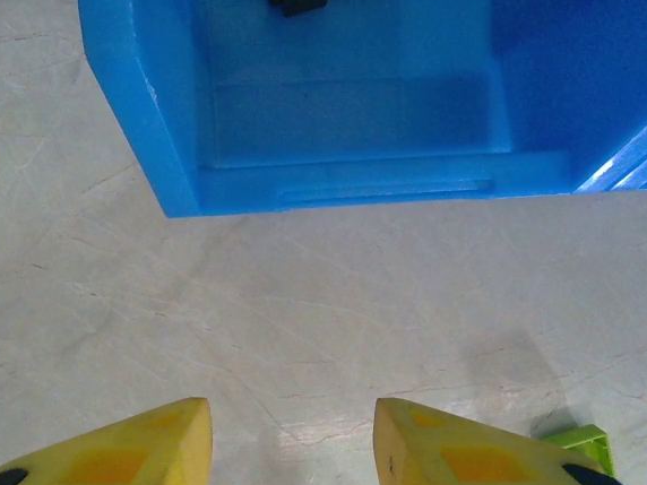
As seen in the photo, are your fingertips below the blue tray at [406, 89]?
yes
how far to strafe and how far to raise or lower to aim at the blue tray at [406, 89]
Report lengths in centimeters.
5.2cm right / 5.2cm up
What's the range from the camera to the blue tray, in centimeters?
roughly 19.8cm
